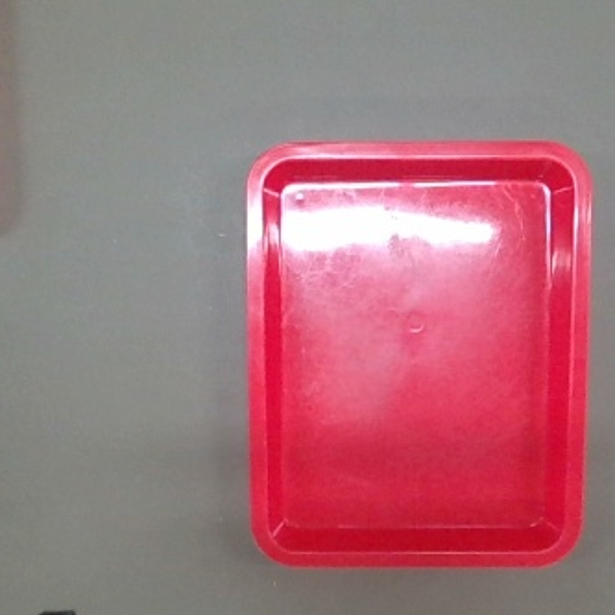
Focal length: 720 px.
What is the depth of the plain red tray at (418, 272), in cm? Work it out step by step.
Actual size ≈ 32.7 cm
Opposite edges: (419, 143), (419, 564)
Size in pixels = 564 − 143 = 421 px
Distance = focal length × actual size / size in pixels = 720 × 32.7 / 421 = 55.9 cm
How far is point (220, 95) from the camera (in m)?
0.57
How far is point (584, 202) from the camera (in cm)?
53.7
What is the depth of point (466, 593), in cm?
60.5
